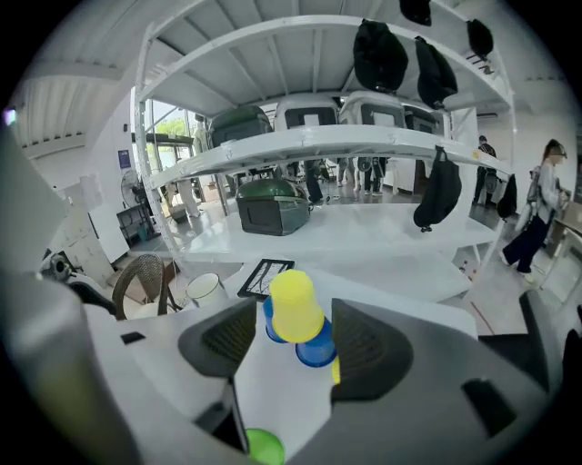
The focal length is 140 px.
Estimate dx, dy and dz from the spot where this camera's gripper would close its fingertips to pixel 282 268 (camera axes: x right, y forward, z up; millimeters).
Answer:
(-28, 292, -53)

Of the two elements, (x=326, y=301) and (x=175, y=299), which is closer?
(x=326, y=301)

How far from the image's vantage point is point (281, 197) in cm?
52.9

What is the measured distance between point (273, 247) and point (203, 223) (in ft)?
8.928

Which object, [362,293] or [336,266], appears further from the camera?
[336,266]

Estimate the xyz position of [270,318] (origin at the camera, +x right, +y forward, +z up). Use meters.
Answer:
(-0.038, 0.197, -0.137)

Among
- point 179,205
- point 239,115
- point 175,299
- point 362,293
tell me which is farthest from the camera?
point 179,205

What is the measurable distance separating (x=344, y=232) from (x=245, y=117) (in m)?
0.691

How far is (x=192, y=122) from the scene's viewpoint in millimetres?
3536

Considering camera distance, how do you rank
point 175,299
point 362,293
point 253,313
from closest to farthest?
point 253,313
point 362,293
point 175,299

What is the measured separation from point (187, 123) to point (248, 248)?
246.09 inches

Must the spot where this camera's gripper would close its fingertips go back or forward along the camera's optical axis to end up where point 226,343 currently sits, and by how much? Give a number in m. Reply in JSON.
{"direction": "back", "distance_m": 0.050}

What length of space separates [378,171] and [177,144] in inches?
235.11

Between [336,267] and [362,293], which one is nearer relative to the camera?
[362,293]

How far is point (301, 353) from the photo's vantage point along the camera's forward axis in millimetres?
180

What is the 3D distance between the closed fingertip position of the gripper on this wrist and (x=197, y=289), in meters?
0.242

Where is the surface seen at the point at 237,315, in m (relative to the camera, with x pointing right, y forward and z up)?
(-0.032, 0.068, -0.047)

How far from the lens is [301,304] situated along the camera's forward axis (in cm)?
14.3

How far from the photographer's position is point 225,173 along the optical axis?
0.935 meters

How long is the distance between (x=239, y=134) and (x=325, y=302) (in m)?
0.739

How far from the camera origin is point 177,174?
0.388 m

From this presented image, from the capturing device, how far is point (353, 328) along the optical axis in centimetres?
6.6

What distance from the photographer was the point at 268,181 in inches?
21.63

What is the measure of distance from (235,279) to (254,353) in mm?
227

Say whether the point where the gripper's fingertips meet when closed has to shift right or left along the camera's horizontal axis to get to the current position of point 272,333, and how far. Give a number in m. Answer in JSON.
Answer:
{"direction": "left", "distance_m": 0.033}

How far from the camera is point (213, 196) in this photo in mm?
4241

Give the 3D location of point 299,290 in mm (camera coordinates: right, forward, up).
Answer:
(6, 145, -64)
